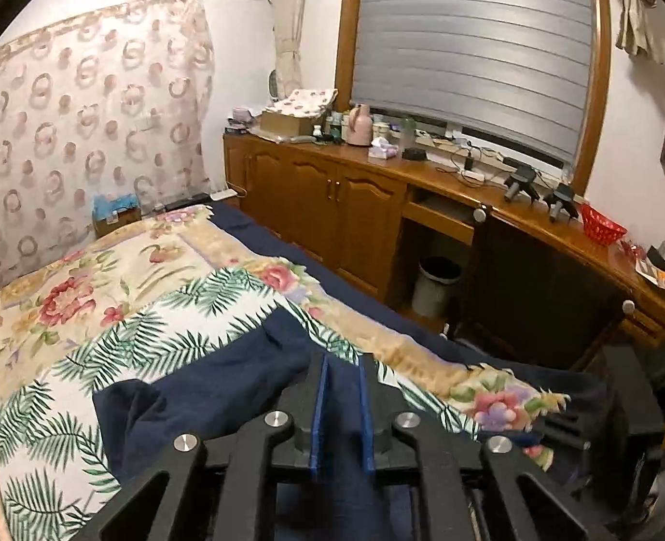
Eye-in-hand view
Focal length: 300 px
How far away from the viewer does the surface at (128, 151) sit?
Roughly 1.42 meters.
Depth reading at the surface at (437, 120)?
Roughly 1.37 meters.
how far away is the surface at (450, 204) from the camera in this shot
Roughly 1.13 meters.
